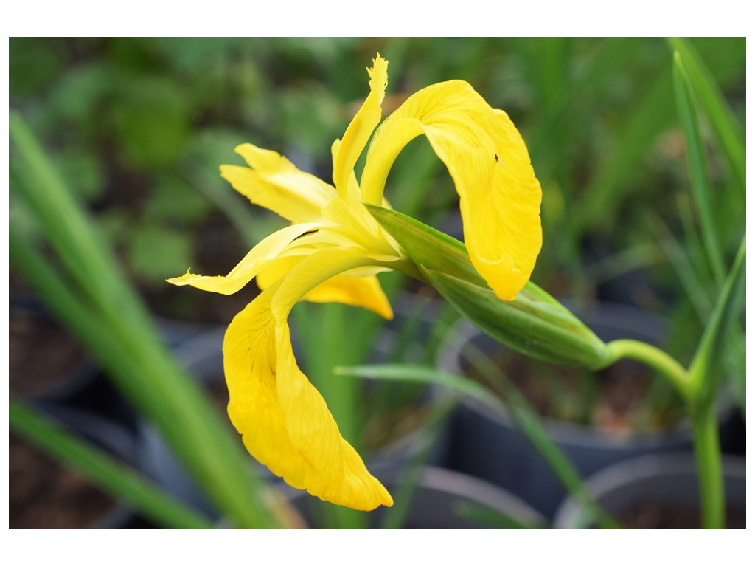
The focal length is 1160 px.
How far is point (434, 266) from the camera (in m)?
0.23
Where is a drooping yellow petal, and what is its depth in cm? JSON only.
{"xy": [290, 395], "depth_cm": 20.6}
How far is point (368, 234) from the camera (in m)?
0.23
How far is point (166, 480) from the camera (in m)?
0.50
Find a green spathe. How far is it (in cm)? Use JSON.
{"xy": [489, 311], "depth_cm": 23.2}
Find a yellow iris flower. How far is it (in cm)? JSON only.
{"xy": [353, 265], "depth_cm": 23.1}
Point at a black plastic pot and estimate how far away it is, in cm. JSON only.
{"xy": [579, 442], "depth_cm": 49.1}
